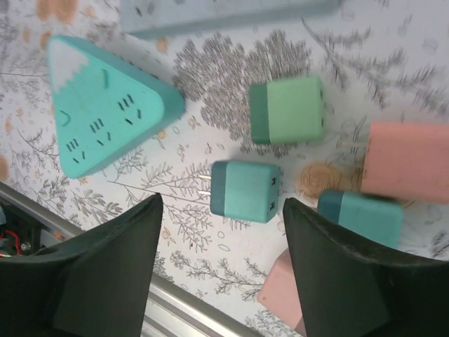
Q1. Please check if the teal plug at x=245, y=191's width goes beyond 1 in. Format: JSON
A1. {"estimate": true}

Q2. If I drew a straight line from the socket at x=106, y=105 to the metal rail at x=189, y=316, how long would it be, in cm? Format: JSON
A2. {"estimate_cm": 20.9}

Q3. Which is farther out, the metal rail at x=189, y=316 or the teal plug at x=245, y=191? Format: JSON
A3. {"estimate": "metal rail"}

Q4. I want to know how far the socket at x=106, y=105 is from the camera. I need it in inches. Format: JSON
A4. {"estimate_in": 9.4}

